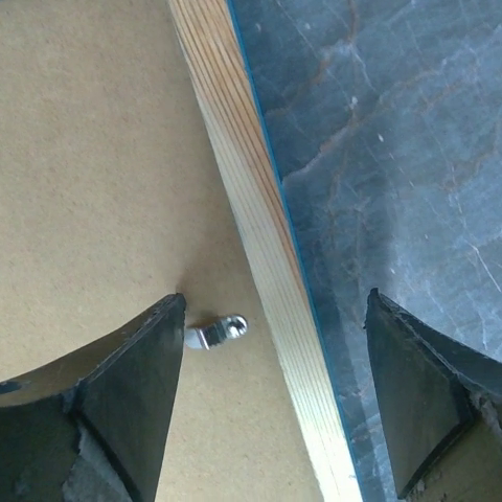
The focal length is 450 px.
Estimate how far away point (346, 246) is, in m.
0.157
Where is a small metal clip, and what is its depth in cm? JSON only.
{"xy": [206, 335], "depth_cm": 15.7}
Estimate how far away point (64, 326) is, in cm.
16.0
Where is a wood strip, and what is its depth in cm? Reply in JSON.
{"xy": [241, 178], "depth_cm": 14.4}
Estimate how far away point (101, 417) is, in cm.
7.8
